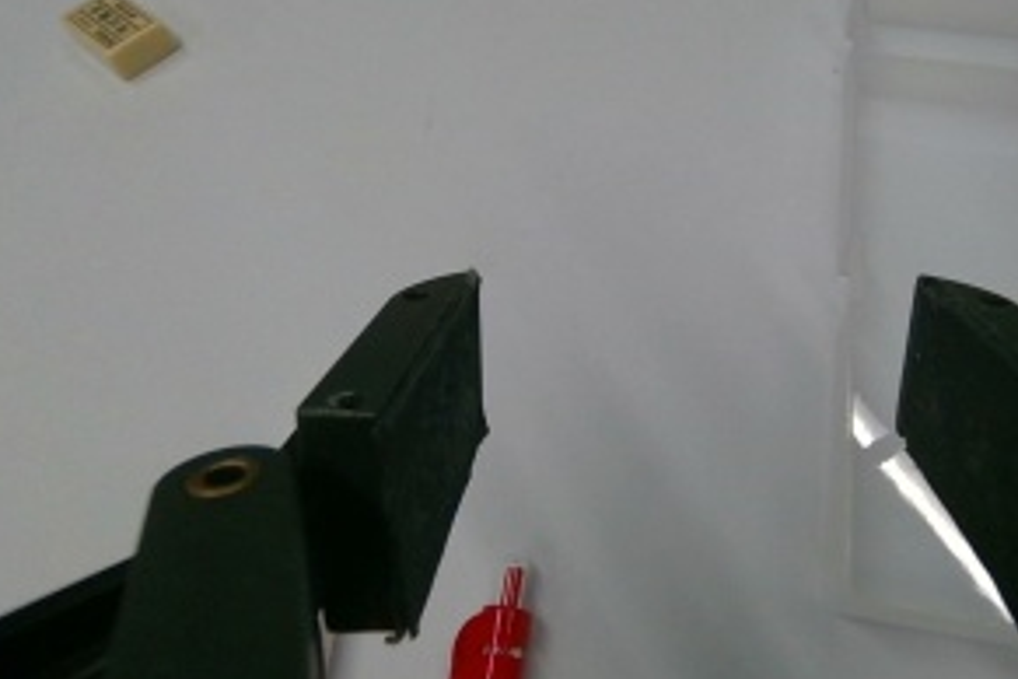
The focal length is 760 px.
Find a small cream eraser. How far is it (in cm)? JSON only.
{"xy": [106, 22], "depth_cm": 27.0}
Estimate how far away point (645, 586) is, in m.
0.177
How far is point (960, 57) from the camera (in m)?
0.275
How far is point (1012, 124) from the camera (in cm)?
25.6
